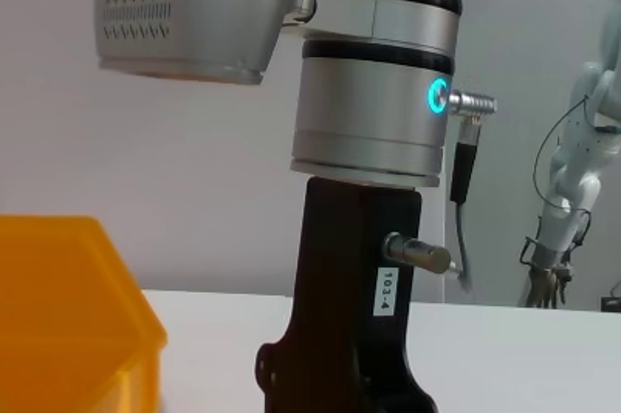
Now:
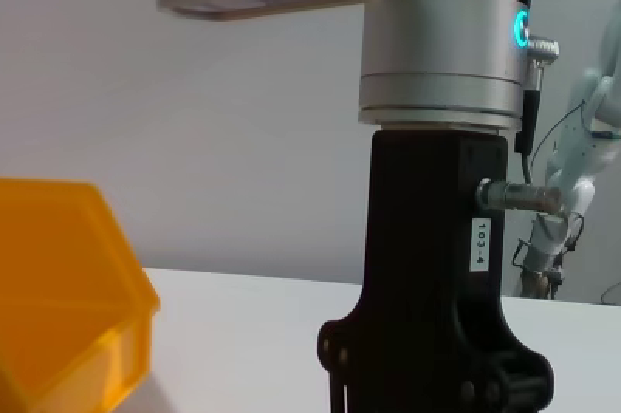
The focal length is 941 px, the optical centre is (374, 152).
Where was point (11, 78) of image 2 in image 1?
[9, 103]
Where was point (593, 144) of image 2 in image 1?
[598, 139]
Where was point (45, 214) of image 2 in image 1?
[47, 251]
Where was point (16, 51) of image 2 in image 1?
[12, 76]
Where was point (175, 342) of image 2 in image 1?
[185, 371]
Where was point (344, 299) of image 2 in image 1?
hidden
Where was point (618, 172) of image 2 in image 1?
out of view
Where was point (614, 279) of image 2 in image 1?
out of view
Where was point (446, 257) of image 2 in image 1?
moved
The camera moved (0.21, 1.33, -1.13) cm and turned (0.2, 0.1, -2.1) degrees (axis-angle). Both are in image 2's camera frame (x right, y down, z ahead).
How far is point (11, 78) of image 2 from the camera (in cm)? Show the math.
In image 1: (9, 103)
Lens distortion: small
Corrected for the turn = (9, 103) rotated by (-0.2, -0.1, 2.1) degrees = (9, 93)
Disparity in y = 93 - 78 = 15 px
Pixels from centre = 93 - 152 = -59 px
Depth = (focal length × move down - pixels from centre × move ahead) / disparity = (941 × 1.33 - (-59) × (-1.13)) / 15 = (1251.53 - 66.67) / 15 = 1184.86 / 15 = 79.0 cm
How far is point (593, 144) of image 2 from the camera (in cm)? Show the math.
In image 1: (598, 139)
Lens distortion: small
Corrected for the turn = (598, 139) rotated by (-0.2, -0.1, 2.1) degrees = (597, 150)
Disparity in y = 150 - 144 = 6 px, too small to triangulate
Depth by eye ≈ 178.0 cm
